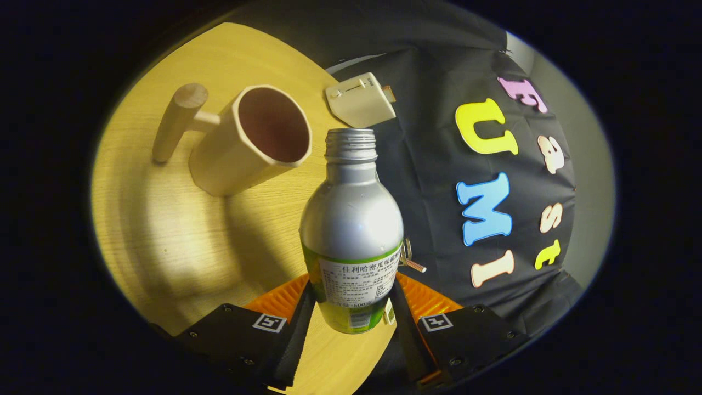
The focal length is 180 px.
In this picture, how far from the camera is the surface at 276,285 in millimeters?
Answer:
194 mm
Quick one: depth of the surface at 449,278 in millimeters?
Answer:
717 mm
Find the distance between the surface at 463,269 and the surface at 449,278. In millimeters, please.
Answer:
83 mm
Pick the nearer of the surface at 267,188 and the surface at 463,269.
Answer:
The surface at 267,188
I'd like to know the distance between the surface at 491,165 and the surface at 480,100. In millimeters, please.
Answer:
392 mm
I'd like the distance from the camera to the surface at 446,193. In millimeters, please.
Answer:
704 mm
